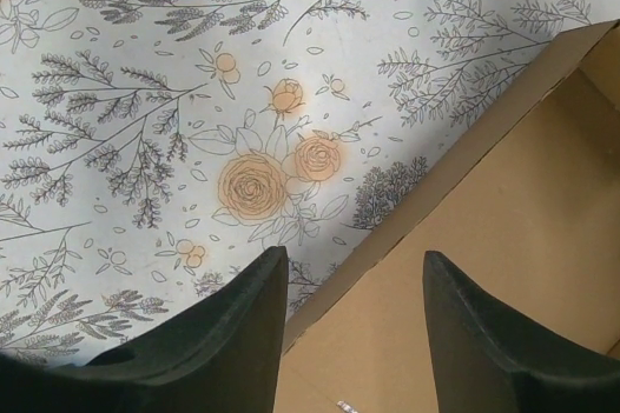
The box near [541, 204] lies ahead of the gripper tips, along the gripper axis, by 12 cm.
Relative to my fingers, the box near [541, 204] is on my right.
